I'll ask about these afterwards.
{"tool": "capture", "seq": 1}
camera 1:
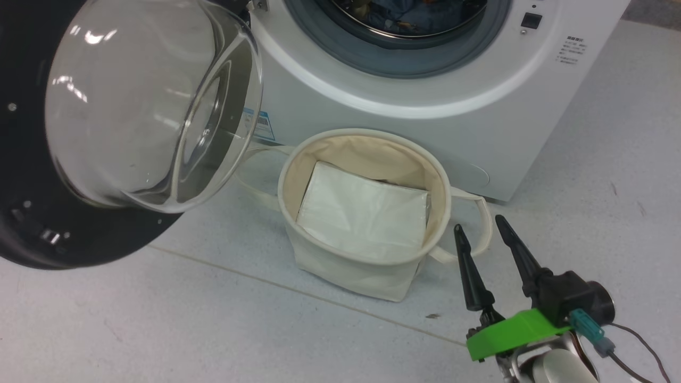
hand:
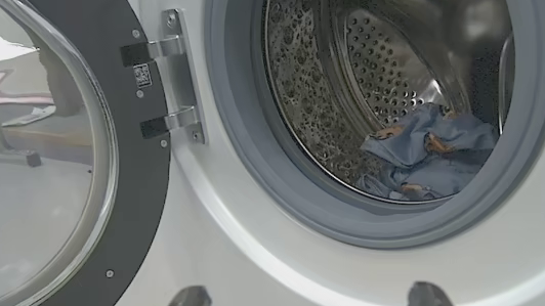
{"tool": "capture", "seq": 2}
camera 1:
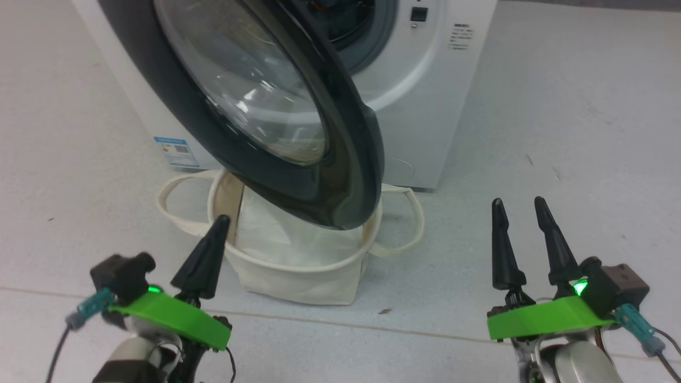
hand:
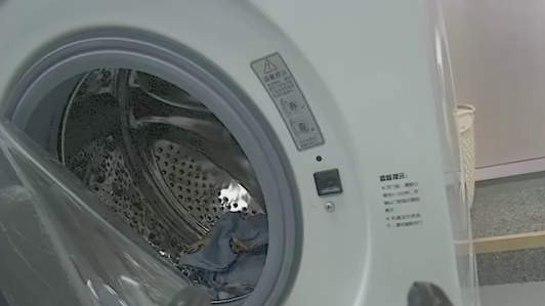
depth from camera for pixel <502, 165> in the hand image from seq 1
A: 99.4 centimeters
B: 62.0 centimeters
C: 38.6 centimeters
C

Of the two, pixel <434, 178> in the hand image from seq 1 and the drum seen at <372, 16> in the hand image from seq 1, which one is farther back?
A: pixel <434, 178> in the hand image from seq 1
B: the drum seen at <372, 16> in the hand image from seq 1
B

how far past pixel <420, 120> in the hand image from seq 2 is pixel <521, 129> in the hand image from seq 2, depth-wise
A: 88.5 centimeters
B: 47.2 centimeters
A

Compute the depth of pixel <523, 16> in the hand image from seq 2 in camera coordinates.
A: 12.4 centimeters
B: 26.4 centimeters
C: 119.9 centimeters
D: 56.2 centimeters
C

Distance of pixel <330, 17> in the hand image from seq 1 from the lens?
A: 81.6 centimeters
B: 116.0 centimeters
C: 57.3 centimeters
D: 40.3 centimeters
A

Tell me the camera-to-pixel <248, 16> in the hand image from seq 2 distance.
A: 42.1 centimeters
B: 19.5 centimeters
A

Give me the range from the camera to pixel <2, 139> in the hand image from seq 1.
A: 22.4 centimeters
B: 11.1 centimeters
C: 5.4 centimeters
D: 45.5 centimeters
D

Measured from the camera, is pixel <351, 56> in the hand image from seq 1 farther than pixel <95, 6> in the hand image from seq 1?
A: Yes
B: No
A

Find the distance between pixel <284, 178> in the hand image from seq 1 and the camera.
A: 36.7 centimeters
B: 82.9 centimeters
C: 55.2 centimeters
C

